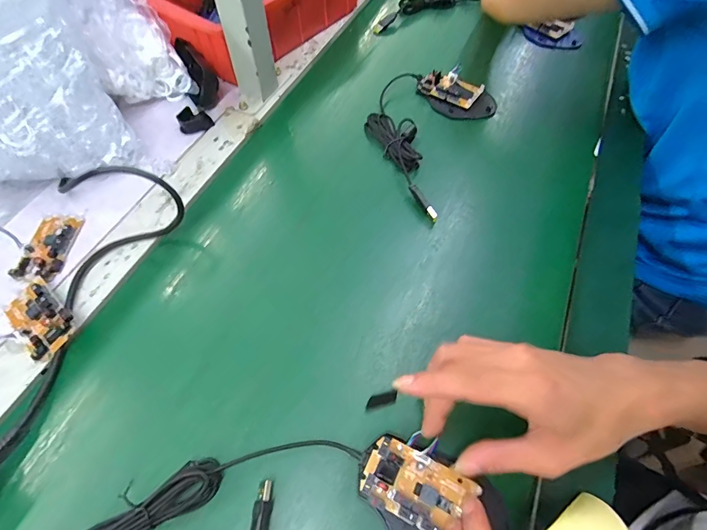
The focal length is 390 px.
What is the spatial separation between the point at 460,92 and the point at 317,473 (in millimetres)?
465

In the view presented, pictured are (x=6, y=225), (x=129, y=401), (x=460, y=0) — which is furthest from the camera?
(x=460, y=0)

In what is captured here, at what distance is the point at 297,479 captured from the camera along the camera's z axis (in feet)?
0.942

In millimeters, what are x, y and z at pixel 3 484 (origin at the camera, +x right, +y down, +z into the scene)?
(-267, 167, 294)

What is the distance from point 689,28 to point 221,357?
1.880ft

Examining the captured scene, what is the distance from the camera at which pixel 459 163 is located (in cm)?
45.4

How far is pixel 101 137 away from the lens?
0.410 meters

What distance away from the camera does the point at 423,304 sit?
360 mm

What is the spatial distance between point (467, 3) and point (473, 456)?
2.225ft

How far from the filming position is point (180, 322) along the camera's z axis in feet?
1.355

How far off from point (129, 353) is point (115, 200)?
0.562ft

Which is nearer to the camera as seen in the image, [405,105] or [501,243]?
[501,243]

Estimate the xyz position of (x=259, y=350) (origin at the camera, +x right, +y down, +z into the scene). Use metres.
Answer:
(-0.108, 0.099, 0.445)

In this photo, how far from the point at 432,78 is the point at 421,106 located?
41 mm

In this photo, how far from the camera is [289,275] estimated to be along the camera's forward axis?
46.2 centimetres

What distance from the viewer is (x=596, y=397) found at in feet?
0.785

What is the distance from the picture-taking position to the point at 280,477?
0.287m

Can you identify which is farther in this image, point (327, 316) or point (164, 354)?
point (327, 316)

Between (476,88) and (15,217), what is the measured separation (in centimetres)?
56.5

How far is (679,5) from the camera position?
0.351m

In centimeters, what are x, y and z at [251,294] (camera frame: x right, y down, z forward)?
(-11.9, 3.5, 45.2)

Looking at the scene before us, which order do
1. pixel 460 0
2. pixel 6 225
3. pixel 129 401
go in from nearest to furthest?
1. pixel 129 401
2. pixel 6 225
3. pixel 460 0

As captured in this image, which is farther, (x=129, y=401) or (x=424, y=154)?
(x=424, y=154)
